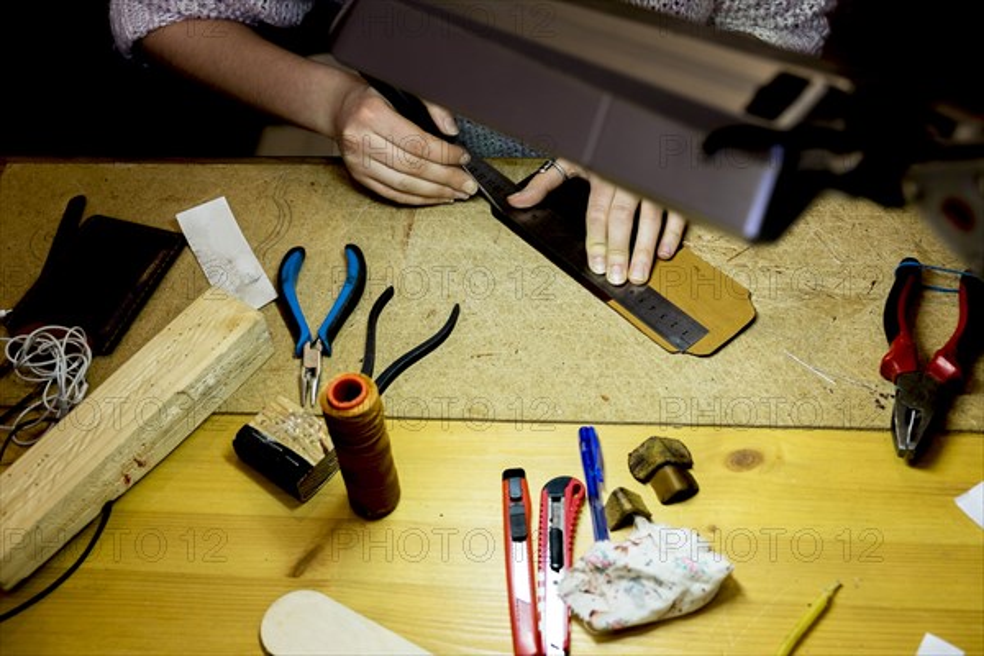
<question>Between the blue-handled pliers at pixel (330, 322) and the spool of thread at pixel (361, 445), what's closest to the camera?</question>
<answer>It looks like the spool of thread is nearer.</answer>
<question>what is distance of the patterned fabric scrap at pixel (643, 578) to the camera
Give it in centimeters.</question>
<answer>The patterned fabric scrap at pixel (643, 578) sits about 82.4 cm away.</answer>
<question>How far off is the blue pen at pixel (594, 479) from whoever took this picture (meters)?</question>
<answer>0.885 m, roughly.</answer>
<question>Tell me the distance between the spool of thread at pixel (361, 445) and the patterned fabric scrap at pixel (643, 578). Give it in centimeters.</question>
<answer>20.0 cm or so.</answer>
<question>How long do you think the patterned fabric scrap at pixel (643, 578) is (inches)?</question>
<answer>Around 4.3 in, longest side.</answer>
